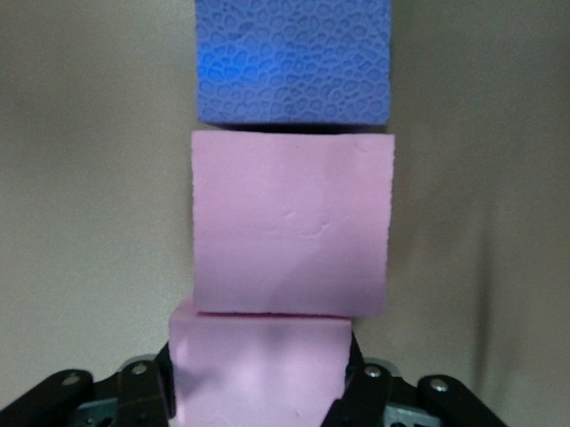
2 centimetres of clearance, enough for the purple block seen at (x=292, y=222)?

no

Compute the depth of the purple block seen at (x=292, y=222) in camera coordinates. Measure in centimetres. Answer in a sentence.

Relative to the camera, the purple block seen at (x=292, y=222) sits at a depth of 10.8 centimetres.

